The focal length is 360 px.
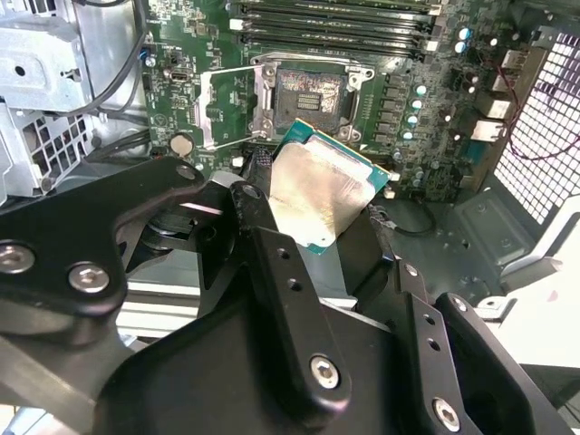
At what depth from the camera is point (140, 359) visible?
0.06 meters

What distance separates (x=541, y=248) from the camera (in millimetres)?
233

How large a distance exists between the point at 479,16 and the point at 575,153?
0.13 m

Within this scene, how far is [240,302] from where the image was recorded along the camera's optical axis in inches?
3.06

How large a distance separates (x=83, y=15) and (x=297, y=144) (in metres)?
0.27

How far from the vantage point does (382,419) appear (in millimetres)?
67

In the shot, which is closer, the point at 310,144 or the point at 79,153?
the point at 310,144

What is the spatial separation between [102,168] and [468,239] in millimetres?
344

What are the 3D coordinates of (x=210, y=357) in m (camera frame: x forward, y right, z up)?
(0.063, -0.014, -0.025)

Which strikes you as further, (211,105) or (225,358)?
(211,105)

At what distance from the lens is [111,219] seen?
0.244ft

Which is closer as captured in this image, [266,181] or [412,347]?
[412,347]

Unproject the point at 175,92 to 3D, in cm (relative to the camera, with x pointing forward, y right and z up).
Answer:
(31.0, -9.8, 10.6)

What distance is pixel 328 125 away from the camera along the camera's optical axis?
32.1 centimetres

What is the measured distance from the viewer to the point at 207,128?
0.28 m

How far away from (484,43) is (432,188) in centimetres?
13.5

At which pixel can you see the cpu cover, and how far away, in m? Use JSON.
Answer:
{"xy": [203, 110], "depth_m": 0.268}

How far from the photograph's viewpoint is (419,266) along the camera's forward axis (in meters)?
0.29
